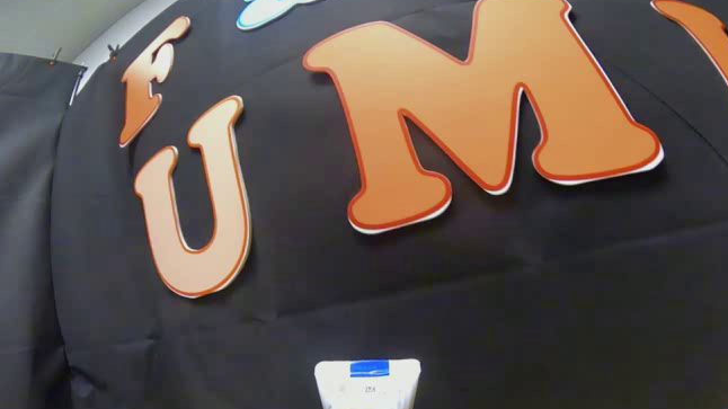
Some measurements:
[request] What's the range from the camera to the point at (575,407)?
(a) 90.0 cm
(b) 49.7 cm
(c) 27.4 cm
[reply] c
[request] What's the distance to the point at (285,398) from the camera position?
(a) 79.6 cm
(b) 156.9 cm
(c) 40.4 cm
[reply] c
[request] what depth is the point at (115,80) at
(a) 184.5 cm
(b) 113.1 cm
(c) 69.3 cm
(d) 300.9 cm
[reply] c
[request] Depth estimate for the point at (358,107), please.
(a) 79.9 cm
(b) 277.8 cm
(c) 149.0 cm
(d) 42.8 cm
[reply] d
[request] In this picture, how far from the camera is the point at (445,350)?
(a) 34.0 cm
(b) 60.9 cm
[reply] a
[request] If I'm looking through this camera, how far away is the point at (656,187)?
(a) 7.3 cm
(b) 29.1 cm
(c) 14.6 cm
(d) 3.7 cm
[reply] b
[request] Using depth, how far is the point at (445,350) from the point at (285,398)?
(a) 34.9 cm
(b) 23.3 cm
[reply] b
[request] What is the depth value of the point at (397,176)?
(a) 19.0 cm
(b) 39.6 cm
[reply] b
